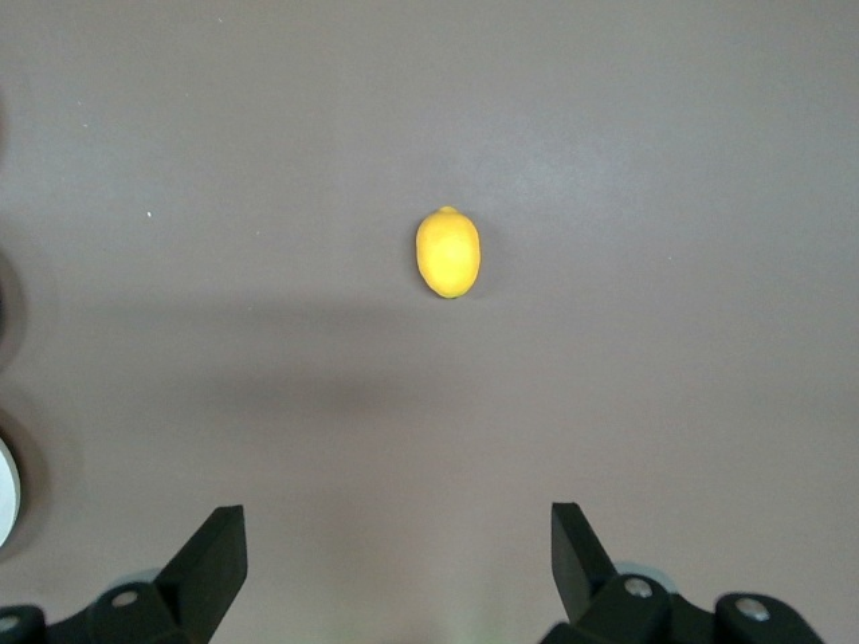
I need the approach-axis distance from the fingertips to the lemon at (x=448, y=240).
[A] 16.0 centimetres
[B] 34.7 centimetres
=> [B] 34.7 centimetres
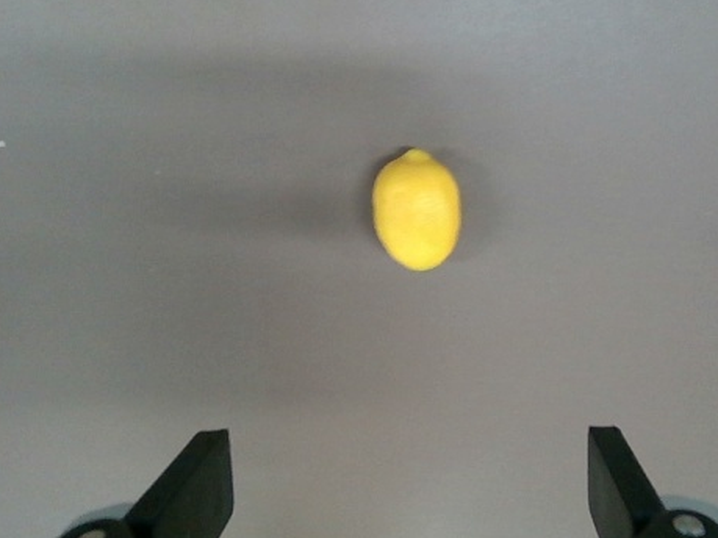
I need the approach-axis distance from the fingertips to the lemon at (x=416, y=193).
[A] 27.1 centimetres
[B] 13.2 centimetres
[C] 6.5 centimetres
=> [A] 27.1 centimetres
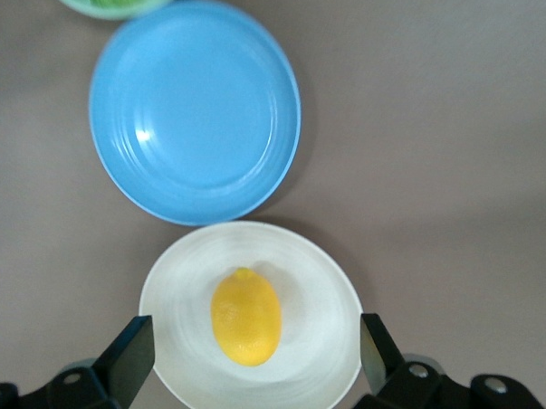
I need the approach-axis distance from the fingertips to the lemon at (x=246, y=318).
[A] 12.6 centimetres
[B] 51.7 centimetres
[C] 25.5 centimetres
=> [A] 12.6 centimetres
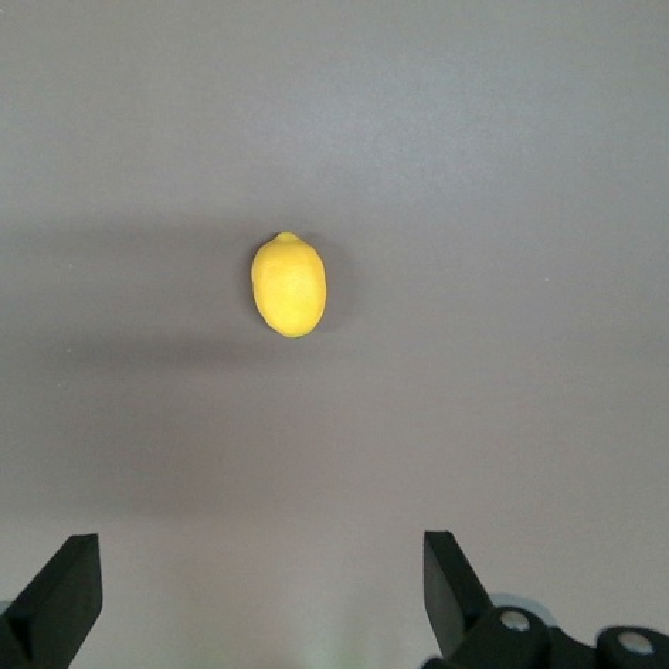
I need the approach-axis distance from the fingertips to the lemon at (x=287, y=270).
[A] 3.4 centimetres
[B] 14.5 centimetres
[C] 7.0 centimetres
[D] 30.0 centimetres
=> [D] 30.0 centimetres
